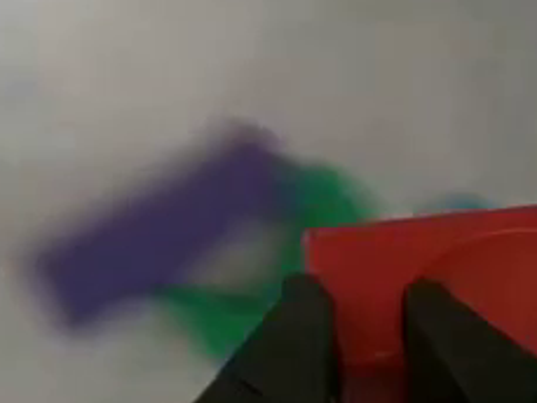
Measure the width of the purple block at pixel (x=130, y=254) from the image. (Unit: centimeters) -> ~2.4 cm
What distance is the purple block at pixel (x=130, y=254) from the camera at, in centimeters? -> ~20.5 cm
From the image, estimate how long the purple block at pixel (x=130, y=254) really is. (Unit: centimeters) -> ~7.4 cm
